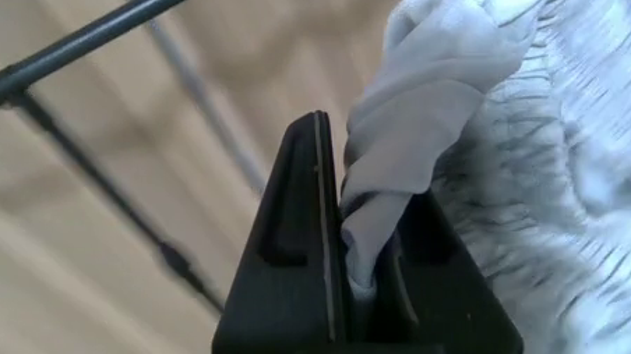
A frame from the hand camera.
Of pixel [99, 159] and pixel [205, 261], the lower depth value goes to pixel [99, 159].
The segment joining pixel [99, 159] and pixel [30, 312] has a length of 432 millimetres.
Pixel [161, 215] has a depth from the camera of 845 millimetres.
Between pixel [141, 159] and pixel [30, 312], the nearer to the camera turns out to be pixel [141, 159].
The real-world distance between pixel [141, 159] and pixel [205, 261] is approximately 282 millimetres.
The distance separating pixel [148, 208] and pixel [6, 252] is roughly 284 millimetres.
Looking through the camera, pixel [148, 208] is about 822 millimetres away.
